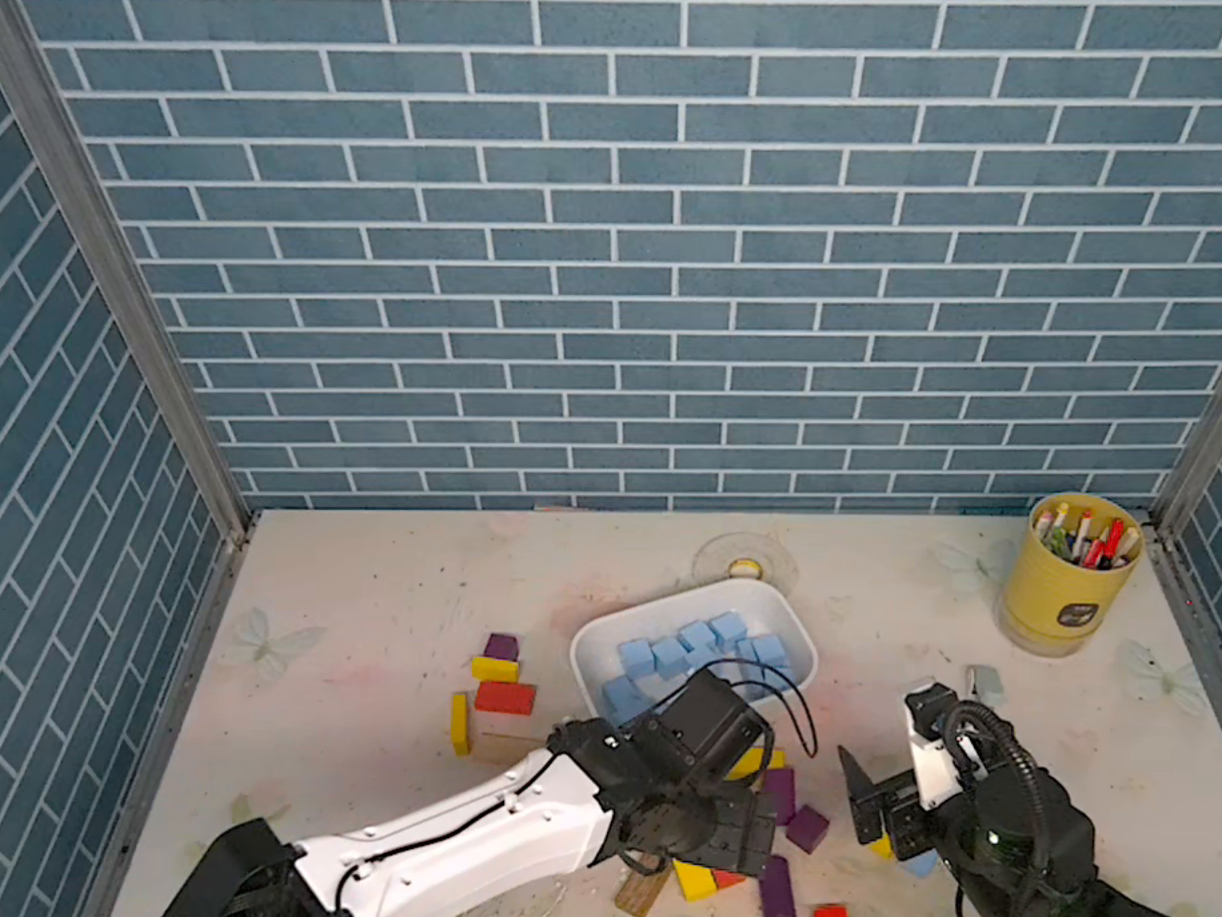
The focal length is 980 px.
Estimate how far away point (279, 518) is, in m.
1.241
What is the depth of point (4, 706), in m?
0.838
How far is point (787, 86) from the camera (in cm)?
87.3
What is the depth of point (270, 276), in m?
1.010
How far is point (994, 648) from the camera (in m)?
1.119
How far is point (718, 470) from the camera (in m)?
1.222
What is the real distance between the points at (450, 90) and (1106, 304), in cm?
69.8
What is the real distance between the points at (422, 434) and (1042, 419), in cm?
73.9
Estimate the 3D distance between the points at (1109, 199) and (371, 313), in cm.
75.5
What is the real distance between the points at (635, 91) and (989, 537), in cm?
66.8
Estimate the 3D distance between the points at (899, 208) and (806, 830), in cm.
60.9
